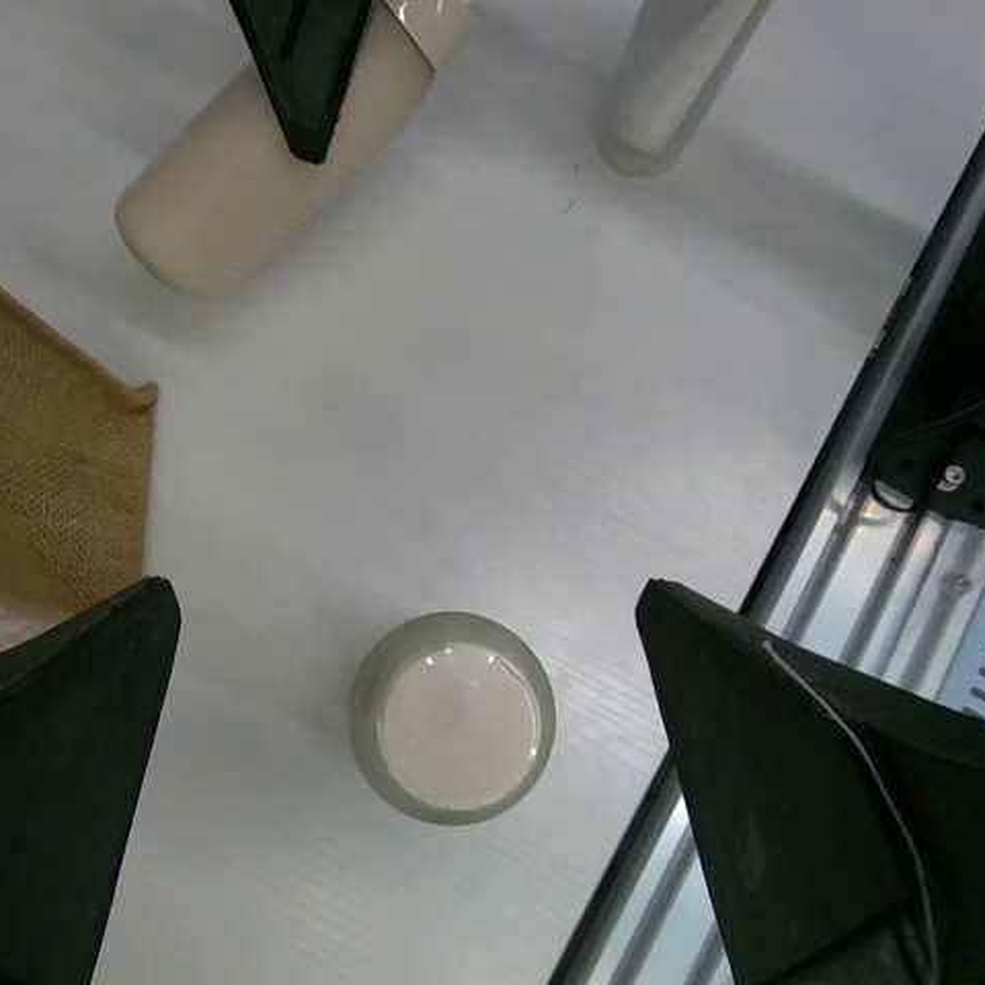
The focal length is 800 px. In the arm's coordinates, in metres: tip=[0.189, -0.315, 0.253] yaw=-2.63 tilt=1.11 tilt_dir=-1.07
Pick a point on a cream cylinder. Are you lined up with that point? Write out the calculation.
Cream cylinder: pixel (452, 719)
Where the gripper would land if it went straight down: (406, 641)
Offset right in the image ≈ 0.014 m
Offset up in the image ≈ -0.023 m
Image right, in the arm's axes = (cos(yaw), sin(yaw)) = (cos(-2.63), sin(-2.63)) = (-0.872, -0.490)
Image up, in the arm's axes = (-sin(yaw), cos(yaw)) = (0.490, -0.872)
Move = offset right × image right + offset up × image up = 0.014 × (-0.872, -0.490) + (-0.023) × (0.490, -0.872) = (-0.023, 0.013) m
Goal = tip + move = (0.189, -0.315) + (-0.023, 0.013) = (0.166, -0.302) m
Length of the move = √((-0.023)² + 0.013²) = 0.026 m
Lined up (within 0.02 m)? 0.026 ≥ 0.02, so no
